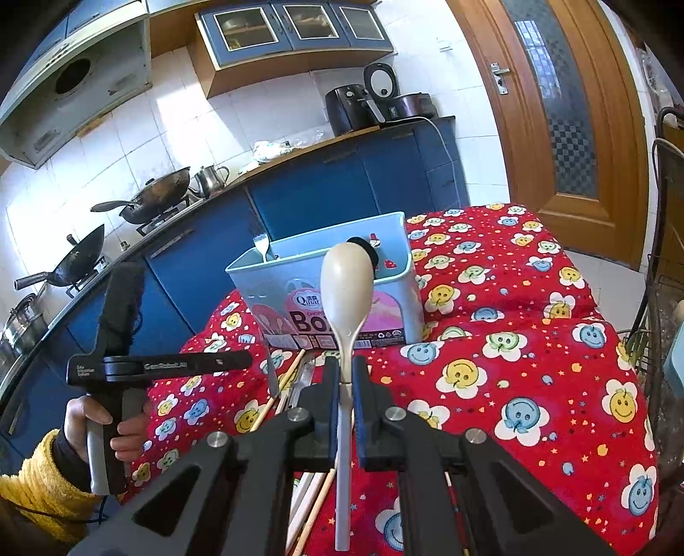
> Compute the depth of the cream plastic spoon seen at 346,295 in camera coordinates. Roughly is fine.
13 centimetres
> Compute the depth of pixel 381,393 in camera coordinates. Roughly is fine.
9 centimetres
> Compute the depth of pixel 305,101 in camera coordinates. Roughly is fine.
118 centimetres
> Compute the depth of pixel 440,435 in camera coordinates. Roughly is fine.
7 centimetres
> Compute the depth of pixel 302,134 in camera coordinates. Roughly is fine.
125 centimetres
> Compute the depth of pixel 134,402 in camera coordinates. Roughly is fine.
16 centimetres
